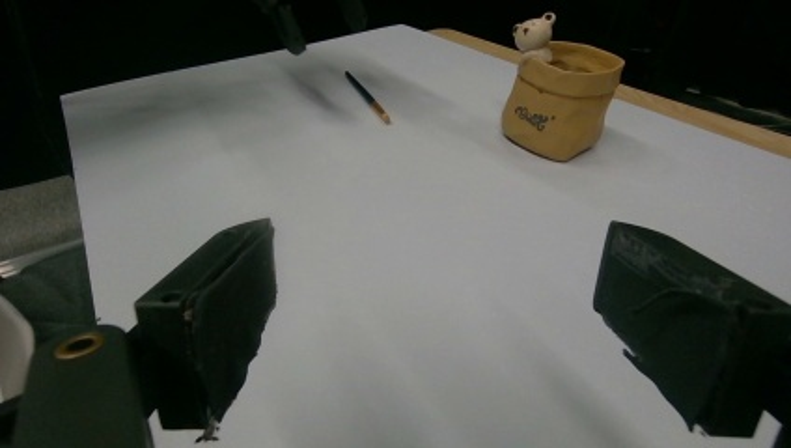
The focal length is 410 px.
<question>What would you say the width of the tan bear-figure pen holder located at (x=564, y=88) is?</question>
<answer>7.4 centimetres</answer>
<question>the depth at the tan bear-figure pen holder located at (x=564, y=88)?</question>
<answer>30.6 centimetres</answer>
